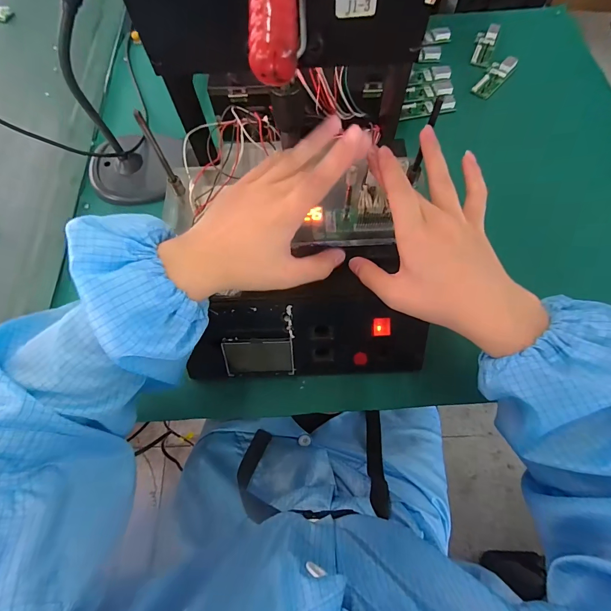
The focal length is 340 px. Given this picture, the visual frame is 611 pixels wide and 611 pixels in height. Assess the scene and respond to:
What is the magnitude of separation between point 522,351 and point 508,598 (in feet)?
0.56

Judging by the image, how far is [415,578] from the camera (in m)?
0.26

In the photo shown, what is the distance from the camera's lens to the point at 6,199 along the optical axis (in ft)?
1.63

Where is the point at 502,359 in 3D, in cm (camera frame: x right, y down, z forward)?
(13.6, 3.7, 23.2)

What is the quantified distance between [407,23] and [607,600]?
0.40 metres

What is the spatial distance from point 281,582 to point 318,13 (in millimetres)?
376

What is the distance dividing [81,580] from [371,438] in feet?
1.41

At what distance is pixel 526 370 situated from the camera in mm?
215

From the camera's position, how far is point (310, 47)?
236mm

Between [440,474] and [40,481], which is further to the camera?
[440,474]

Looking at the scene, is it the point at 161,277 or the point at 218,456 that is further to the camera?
the point at 218,456

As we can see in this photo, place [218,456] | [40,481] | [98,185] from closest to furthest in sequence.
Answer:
[40,481], [98,185], [218,456]

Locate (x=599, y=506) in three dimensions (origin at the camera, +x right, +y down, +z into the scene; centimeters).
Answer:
(19.4, 13.3, 22.0)

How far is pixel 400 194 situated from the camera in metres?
0.26

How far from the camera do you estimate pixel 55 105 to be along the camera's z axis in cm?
56.0

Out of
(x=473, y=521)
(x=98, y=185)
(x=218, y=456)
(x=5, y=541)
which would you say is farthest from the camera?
(x=473, y=521)

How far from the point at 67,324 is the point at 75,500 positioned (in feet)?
0.39

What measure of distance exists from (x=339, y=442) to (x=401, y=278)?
1.232 ft

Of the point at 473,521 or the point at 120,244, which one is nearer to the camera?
the point at 120,244

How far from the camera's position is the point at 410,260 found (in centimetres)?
25.3

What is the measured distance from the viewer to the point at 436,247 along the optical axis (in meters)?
0.24

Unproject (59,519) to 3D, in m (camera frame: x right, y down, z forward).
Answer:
(-0.153, 0.133, 0.210)

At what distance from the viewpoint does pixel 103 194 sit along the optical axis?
489 mm
